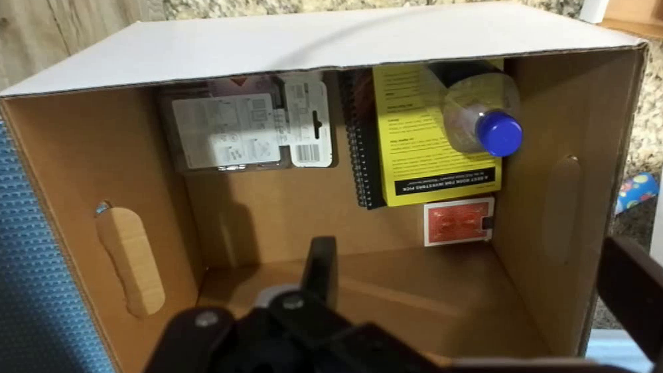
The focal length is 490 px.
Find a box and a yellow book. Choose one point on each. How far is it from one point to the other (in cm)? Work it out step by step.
Box: at (175, 241), depth ≈ 52.2 cm
Yellow book: at (432, 173), depth ≈ 57.2 cm
Difference across the image ≈ 29.1 cm
Depth difference = 57.2 − 52.2 = 5.0 cm
Total distance = √(difference across the image² + depth difference²) = √(29.1² + 5.0²) = 29.5 cm
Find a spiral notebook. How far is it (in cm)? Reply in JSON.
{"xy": [355, 79], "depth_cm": 52.9}
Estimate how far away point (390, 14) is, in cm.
46.0
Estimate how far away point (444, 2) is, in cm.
51.3
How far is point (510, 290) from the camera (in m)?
0.57
